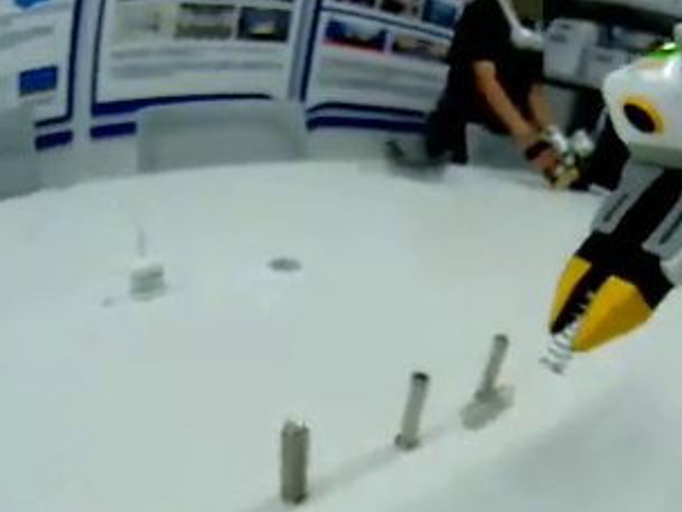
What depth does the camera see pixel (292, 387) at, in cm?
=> 35.5 centimeters from the camera.
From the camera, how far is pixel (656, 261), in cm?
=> Maybe 20.7 centimeters.
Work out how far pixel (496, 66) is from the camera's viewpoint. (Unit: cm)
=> Roughly 141.6 centimeters.
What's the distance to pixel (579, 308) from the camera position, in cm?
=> The depth is 24.5 centimeters.
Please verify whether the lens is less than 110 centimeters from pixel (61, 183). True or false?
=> False.
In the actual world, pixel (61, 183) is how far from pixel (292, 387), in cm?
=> Roughly 195.4 centimeters in a straight line.
